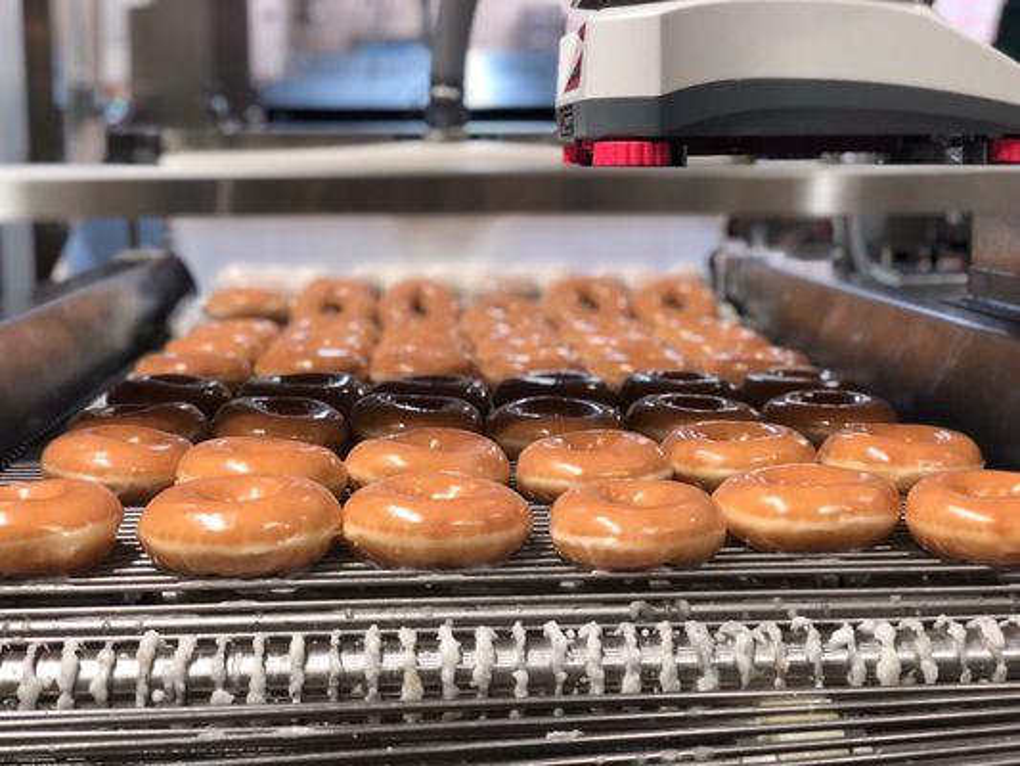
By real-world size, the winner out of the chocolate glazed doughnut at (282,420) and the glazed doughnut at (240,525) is the glazed doughnut.
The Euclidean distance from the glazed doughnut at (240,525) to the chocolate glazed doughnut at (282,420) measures 20.7 cm.
